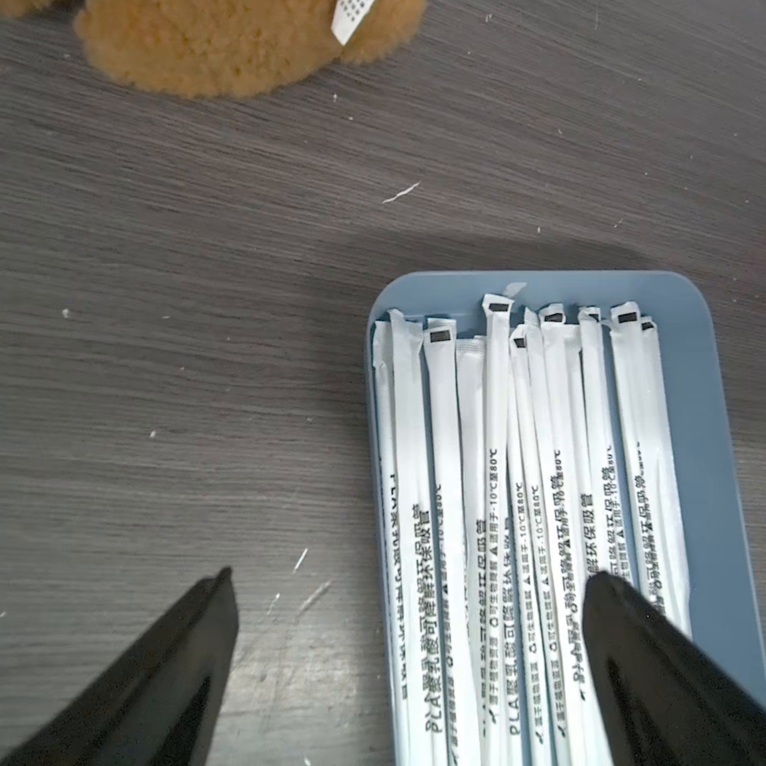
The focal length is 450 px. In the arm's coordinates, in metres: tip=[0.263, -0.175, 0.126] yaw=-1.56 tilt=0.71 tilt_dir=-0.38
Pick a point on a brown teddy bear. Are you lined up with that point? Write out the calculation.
Brown teddy bear: at (184, 31)
Spot straight below the gripper: (318, 519)
Error right in the image ≈ -0.064 m
Error up in the image ≈ 0.181 m
Image right, in the arm's axes = (cos(yaw), sin(yaw)) = (cos(-1.56), sin(-1.56)) = (0.011, -1.000)
Image up, in the arm's axes = (-sin(yaw), cos(yaw)) = (1.000, 0.011)
Move = error right × image right + error up × image up = -0.064 × (0.011, -1.000) + 0.181 × (1.000, 0.011) = (0.180, 0.066) m
New position = tip + move = (0.263, -0.175) + (0.180, 0.066) = (0.443, -0.109) m
Distance to move = √(0.180² + 0.066²) = 0.192 m
Lined up (within 0.02 m)? 0.192 ≥ 0.02, so no
